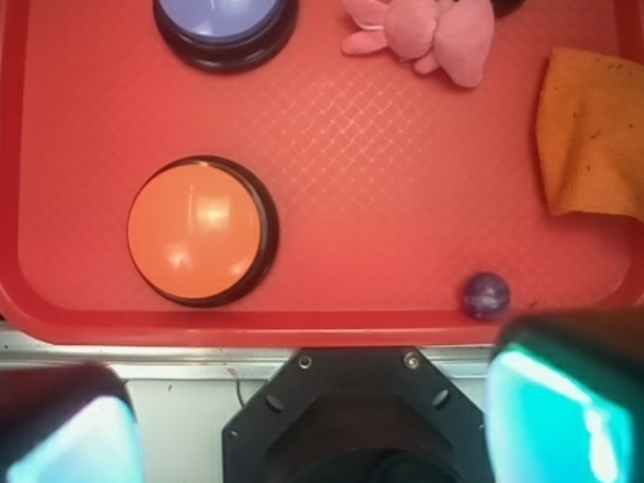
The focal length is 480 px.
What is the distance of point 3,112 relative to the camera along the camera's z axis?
270mm

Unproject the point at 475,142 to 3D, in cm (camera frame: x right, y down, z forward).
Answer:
(9.4, -6.0, 29.0)

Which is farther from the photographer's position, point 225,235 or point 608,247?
point 608,247

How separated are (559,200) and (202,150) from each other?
214 millimetres

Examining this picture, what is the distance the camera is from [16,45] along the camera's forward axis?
277mm

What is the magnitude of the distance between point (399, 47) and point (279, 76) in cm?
7.4

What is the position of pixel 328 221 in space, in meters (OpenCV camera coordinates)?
(0.004, -0.012, 0.286)

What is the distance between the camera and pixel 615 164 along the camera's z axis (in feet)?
0.886

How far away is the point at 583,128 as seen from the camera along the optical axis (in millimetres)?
274

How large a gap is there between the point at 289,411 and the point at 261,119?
16.8 cm

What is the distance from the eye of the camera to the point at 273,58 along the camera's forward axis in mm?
286

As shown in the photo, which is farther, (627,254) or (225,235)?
(627,254)

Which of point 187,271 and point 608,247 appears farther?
point 608,247

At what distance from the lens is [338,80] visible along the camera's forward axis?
0.288 meters

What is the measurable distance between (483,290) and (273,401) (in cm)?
13.3

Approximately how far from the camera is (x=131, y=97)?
284mm

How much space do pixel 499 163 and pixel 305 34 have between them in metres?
0.143

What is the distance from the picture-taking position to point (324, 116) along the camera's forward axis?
0.287 m

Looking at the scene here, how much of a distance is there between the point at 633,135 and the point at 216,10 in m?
0.250

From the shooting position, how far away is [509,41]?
0.958 ft

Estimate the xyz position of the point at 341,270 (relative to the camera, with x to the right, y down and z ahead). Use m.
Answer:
(0.012, 0.017, 0.285)
